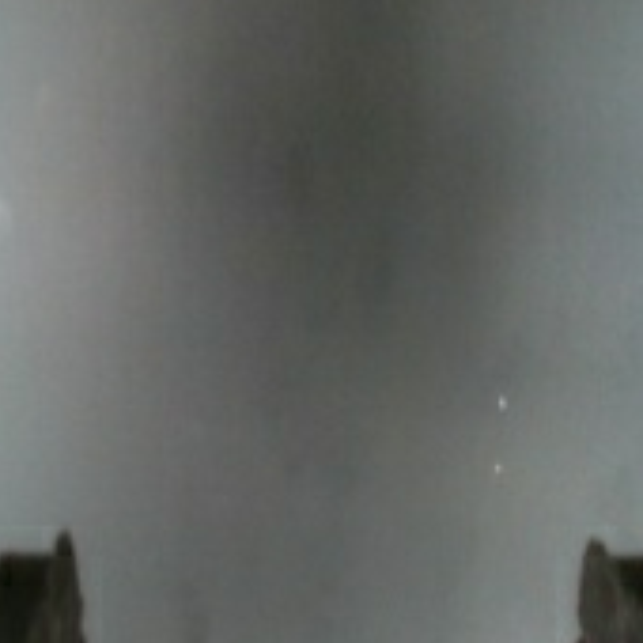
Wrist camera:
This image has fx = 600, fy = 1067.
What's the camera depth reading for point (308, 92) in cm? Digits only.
12.5
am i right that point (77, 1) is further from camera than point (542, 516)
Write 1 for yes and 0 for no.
0
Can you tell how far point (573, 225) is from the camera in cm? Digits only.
12.9
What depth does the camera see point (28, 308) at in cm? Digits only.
13.5
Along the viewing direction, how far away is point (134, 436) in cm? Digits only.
14.0
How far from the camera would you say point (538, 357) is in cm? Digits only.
13.5
